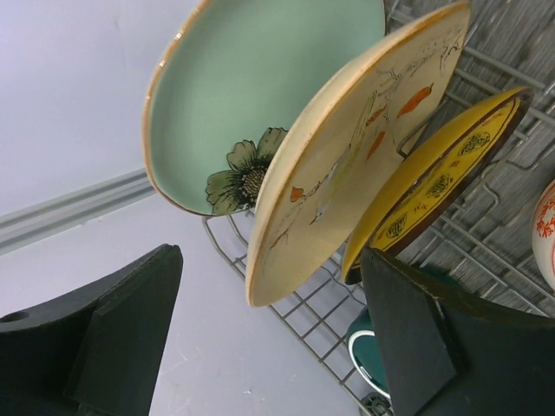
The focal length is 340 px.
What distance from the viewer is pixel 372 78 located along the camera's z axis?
164mm

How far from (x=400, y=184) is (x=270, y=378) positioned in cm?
27.8

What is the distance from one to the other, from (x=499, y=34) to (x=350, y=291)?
0.278 m

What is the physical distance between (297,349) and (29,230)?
334mm

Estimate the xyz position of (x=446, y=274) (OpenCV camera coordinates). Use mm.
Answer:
(151, 58, 305)

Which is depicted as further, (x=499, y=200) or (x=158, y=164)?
(x=499, y=200)

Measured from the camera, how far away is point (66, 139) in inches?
14.84

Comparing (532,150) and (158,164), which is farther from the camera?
(532,150)

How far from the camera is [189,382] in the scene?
330 mm

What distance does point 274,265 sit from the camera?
0.221m

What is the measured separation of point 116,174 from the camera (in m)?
0.458

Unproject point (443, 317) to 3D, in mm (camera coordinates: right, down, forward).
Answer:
(38, 25, 78)

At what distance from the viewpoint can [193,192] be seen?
246mm

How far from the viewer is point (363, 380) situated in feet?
1.172

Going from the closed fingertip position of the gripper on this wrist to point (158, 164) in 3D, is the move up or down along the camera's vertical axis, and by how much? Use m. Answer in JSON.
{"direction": "up", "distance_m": 0.045}

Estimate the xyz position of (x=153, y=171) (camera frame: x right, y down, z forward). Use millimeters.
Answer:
(-72, -22, 196)

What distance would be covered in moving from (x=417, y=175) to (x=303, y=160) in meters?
0.053

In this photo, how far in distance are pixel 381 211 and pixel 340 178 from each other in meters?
0.077

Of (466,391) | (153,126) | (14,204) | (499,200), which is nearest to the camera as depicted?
(466,391)

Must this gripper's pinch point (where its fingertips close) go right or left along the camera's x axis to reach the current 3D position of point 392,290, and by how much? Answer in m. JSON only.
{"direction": "right", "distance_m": 0.041}

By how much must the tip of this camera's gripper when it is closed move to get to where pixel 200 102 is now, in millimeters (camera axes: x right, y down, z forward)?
(-42, -81, 49)

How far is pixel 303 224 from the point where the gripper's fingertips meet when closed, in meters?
0.086

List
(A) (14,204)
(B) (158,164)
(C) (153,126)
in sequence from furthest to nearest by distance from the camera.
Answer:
(A) (14,204)
(B) (158,164)
(C) (153,126)

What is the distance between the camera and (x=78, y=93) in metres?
0.356

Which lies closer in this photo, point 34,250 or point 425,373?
point 425,373

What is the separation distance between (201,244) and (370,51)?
35.9 centimetres

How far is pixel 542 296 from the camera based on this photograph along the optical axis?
25.6cm
